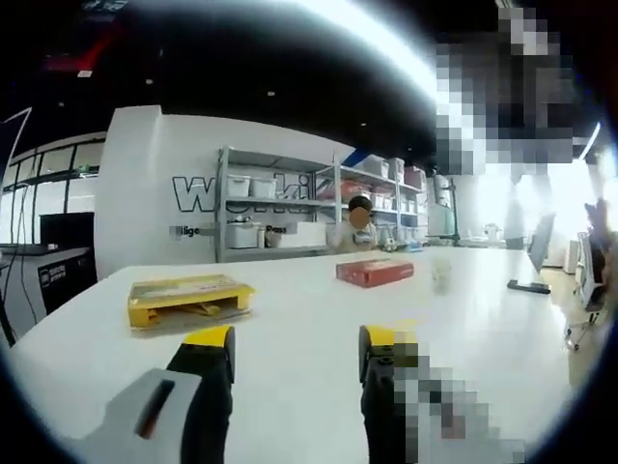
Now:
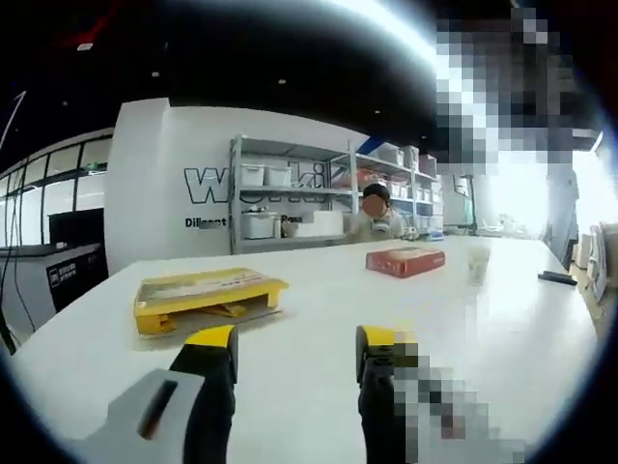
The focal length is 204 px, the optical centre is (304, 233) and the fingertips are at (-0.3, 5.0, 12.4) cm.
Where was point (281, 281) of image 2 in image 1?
[248, 287]
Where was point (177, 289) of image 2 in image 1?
[163, 291]
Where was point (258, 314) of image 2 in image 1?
[228, 314]
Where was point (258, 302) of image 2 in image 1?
[227, 304]
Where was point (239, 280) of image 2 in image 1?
[216, 285]
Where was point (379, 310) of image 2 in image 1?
[343, 316]
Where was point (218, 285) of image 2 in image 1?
[198, 288]
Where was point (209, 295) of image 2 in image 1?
[189, 296]
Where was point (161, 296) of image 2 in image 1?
[150, 295]
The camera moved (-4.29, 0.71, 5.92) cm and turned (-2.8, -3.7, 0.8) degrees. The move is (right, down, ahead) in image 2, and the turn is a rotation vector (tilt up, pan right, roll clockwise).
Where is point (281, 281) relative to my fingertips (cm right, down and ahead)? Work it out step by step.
Same point in image 1: (248, 287)
Lens distortion: too large to triangulate
Depth ≈ 33.6 cm
Right of the camera ≈ -3.9 cm
Down from the camera ≈ 8.1 cm
Offset = (right, down, depth) - fingertips = (-3.9, 8.1, 33.6) - (-0.3, 5.0, 12.4) = (-3.6, 3.1, 21.2) cm
Is that point where the fingertips would close? no
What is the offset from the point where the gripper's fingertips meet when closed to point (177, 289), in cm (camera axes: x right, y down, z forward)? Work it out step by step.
Same point in image 1: (163, 291)
Lens distortion: too large to triangulate
Depth ≈ 27.7 cm
Right of the camera ≈ -20.8 cm
Down from the camera ≈ 9.1 cm
Offset = (right, down, depth) - fingertips = (-20.8, 9.1, 27.7) - (-0.3, 5.0, 12.4) = (-20.5, 4.1, 15.3) cm
Is that point where the fingertips would close? no
